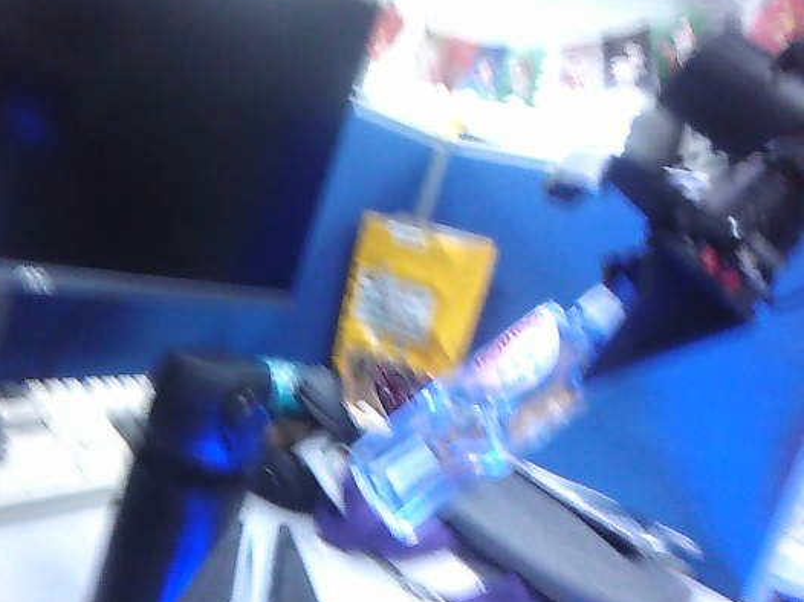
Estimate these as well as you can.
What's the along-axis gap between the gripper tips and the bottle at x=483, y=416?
23.3 cm.
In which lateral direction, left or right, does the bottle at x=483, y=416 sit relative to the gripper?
Right.
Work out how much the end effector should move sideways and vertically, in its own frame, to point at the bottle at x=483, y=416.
9.4 cm right, 18.7 cm down.
